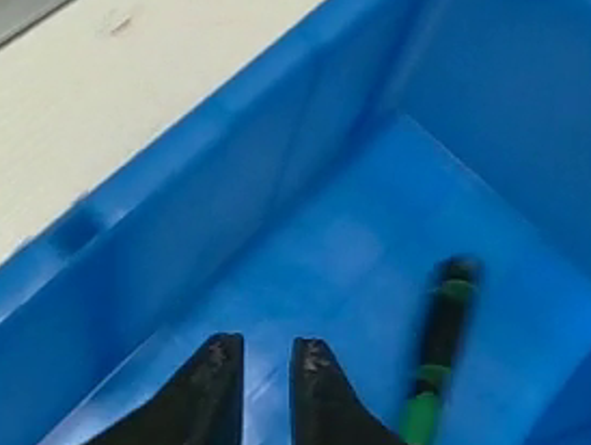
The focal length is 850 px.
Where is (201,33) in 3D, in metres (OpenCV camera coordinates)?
(-0.039, -0.078, 0.354)

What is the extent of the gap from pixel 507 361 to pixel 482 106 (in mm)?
95

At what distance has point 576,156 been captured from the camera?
297 mm

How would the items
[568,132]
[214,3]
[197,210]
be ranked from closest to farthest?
[197,210] < [568,132] < [214,3]

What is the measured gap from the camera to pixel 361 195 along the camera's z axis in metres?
0.332

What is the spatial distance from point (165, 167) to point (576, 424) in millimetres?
166

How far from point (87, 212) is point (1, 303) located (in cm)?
2.8

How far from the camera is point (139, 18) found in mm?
351

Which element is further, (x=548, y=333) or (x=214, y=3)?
(x=214, y=3)

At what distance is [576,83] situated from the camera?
276 millimetres

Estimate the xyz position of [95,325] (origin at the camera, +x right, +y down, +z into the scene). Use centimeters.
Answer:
(-5.5, 2.8, 23.2)

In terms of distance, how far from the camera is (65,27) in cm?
34.3

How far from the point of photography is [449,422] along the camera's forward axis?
0.993 ft

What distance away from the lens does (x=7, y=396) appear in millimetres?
214

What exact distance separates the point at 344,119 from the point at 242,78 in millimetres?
90

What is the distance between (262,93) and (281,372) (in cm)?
12.1

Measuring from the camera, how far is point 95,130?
326 mm

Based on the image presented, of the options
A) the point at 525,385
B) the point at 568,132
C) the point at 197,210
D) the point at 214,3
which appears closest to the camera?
the point at 197,210

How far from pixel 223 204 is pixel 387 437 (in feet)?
0.523

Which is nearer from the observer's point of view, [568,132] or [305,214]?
[568,132]

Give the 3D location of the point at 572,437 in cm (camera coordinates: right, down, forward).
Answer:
(9.0, 7.0, 27.2)

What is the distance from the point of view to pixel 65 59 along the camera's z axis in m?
0.336
